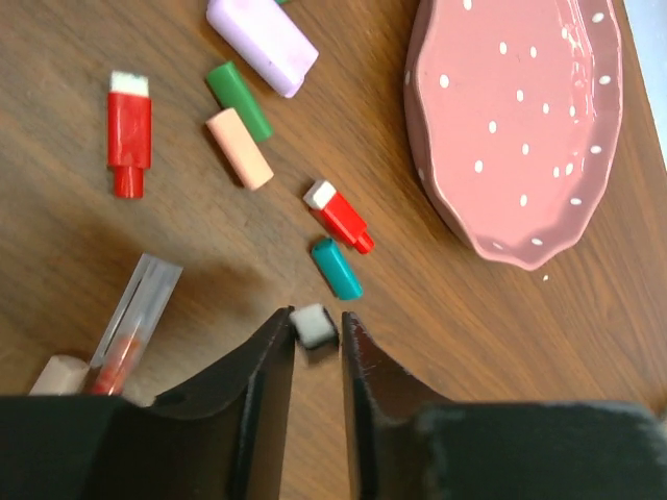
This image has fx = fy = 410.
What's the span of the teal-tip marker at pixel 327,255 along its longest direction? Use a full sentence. In real life, the teal-tip marker at pixel 327,255 is about 32 mm long.
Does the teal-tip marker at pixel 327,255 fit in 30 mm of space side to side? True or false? True.
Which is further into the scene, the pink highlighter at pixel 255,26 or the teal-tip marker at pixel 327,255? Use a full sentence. Out of the pink highlighter at pixel 255,26 and the teal-tip marker at pixel 327,255, the one further from the camera is the teal-tip marker.
